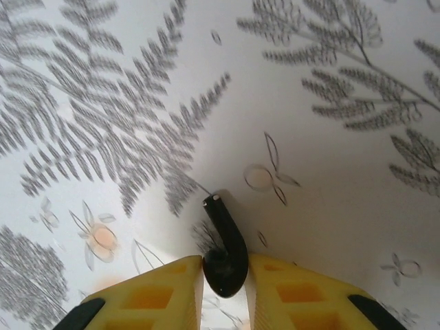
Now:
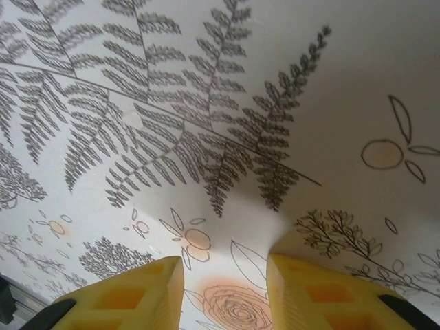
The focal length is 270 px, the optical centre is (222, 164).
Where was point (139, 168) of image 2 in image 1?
[63, 159]
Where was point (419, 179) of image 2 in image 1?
[282, 202]
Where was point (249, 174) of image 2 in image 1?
[159, 180]
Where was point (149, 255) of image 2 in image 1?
[52, 251]
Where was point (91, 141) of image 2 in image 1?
[20, 126]
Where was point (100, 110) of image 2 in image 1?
[37, 99]
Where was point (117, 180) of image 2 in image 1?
[37, 168]
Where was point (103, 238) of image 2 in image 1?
[5, 227]
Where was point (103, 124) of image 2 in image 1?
[37, 112]
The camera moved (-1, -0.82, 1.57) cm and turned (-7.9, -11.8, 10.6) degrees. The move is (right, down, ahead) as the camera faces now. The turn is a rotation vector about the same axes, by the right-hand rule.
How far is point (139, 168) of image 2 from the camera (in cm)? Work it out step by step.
Same point in image 1: (63, 159)
Lens distortion: small
With the camera's turn undone = (63, 159) rotated by (7.9, 11.8, -10.6) degrees = (128, 146)
Disparity in y = 146 - 168 = -22 px
Pixels from centre = 146 - 164 = -18 px
Depth = (focal length * move down - pixels from centre * move ahead) / disparity = (270 * (-0.82) - (-18) * 1.57) / (-22) = (-221.4 - (-28.26)) / (-22) = -193.14 / (-22) = 8.8 cm
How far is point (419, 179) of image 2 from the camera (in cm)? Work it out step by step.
Same point in image 1: (282, 202)
Lens distortion: small
With the camera's turn undone = (282, 202) rotated by (7.9, 11.8, -10.6) degrees = (346, 148)
Disparity in x = 346 - 419 = -73 px
Pixels from centre = 346 - 222 = 124 px
Depth = (focal length * move right - pixels from centre * move ahead) / disparity = (270 * (-1) - 124 * 1.57) / (-73) = (-270 - 194.68) / (-73) = -464.68 / (-73) = 6.4 cm
